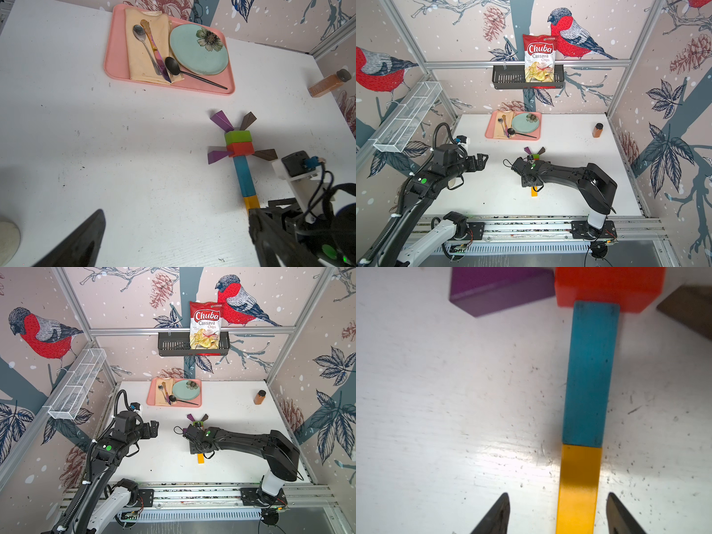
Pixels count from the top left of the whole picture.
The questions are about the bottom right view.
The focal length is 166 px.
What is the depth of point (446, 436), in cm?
13.9
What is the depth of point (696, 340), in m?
0.119
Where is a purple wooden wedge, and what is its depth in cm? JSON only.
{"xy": [500, 287], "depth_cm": 9.7}
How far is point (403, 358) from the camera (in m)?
0.132
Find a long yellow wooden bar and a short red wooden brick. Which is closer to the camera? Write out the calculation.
Long yellow wooden bar: pixel (579, 491), depth ≈ 12.4 cm
Short red wooden brick: pixel (609, 281), depth ≈ 9.1 cm
Compare the depths: 9.1 < 12.4
Closer to the camera: short red wooden brick
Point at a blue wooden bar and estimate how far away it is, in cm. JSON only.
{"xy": [590, 373], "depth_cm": 11.3}
